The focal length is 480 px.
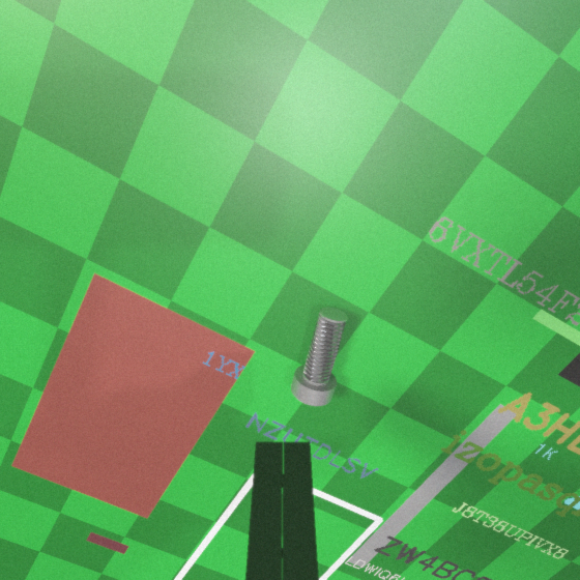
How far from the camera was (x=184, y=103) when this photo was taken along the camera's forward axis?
0.365 ft

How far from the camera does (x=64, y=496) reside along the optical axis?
16.8 centimetres

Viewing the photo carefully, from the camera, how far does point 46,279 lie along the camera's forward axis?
5.18 inches

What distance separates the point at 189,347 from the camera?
140mm

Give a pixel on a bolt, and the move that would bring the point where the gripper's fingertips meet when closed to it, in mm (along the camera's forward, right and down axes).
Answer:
(320, 359), offset (36, 10, -16)

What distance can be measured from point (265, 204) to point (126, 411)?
8.1 centimetres

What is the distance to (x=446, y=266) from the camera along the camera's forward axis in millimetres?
128

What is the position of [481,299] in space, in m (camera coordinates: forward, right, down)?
(0.132, 0.053, 0.003)

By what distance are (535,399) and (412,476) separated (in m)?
0.047

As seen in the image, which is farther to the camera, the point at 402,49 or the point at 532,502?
the point at 532,502

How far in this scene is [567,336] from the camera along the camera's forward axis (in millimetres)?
136

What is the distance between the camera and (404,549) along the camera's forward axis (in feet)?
0.582

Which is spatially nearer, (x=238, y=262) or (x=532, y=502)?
(x=238, y=262)

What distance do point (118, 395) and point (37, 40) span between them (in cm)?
9.8

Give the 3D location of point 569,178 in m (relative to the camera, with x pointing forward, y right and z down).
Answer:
(0.117, 0.068, -0.027)

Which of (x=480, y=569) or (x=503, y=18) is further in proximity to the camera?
(x=480, y=569)

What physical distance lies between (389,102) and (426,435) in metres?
0.102

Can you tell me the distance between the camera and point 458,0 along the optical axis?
10.1 cm
